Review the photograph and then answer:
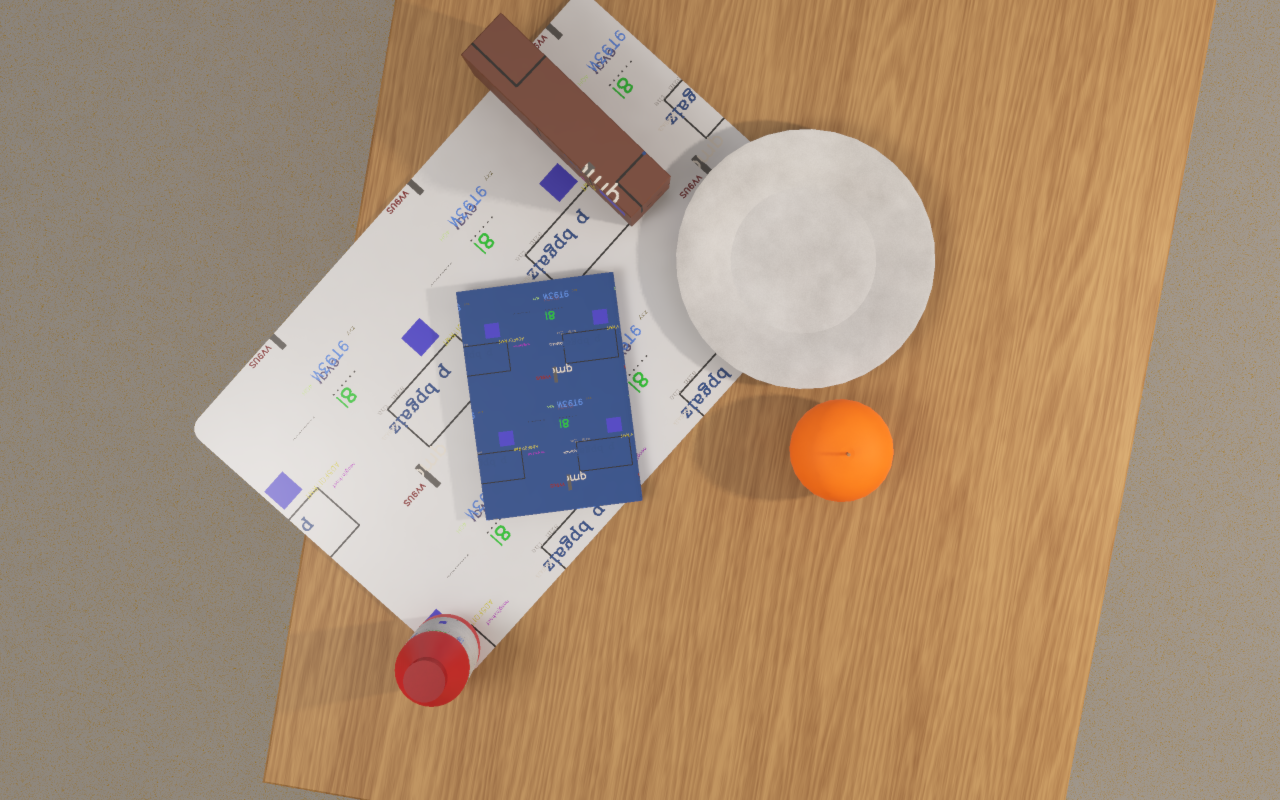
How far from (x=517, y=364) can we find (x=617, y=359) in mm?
77

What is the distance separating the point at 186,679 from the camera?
190.7 centimetres

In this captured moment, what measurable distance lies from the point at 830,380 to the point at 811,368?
18 mm

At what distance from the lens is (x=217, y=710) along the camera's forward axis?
1909mm

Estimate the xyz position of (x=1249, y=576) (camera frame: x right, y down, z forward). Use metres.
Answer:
(0.723, 0.209, 1.897)

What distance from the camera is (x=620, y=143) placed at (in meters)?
1.152

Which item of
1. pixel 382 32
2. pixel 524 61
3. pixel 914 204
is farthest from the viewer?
pixel 382 32

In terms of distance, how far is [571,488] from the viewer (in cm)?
123.8

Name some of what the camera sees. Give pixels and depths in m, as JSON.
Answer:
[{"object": "book", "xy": [549, 396], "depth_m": 1.236}, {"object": "bottle", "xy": [437, 660], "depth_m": 1.146}]

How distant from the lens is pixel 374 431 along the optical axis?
1252 mm

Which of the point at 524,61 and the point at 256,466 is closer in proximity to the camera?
the point at 524,61

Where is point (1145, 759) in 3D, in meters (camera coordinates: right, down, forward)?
(0.603, 0.428, 1.905)

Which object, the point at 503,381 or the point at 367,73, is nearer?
the point at 503,381

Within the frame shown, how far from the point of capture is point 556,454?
4.060ft

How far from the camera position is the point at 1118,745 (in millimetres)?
1905

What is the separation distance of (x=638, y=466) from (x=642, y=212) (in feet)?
0.651

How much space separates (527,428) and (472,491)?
69 millimetres

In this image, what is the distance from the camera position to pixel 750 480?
1255mm
